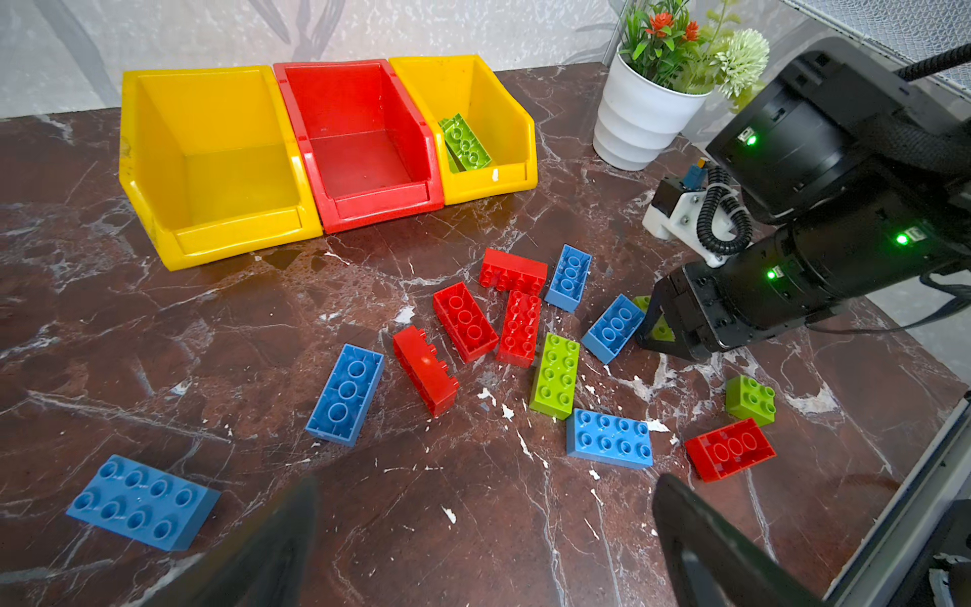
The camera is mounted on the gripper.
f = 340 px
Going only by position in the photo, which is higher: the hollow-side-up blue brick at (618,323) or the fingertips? the hollow-side-up blue brick at (618,323)
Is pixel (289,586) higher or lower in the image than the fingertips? lower
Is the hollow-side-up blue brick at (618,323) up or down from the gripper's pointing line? down
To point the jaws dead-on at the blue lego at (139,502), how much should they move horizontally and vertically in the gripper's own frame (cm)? 20.4 to the left, then 10.3 down
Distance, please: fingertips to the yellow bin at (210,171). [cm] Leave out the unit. 43.2
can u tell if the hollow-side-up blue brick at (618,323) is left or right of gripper right
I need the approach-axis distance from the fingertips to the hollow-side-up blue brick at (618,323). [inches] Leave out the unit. 8.7
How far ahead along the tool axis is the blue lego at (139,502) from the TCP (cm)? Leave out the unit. 6.7
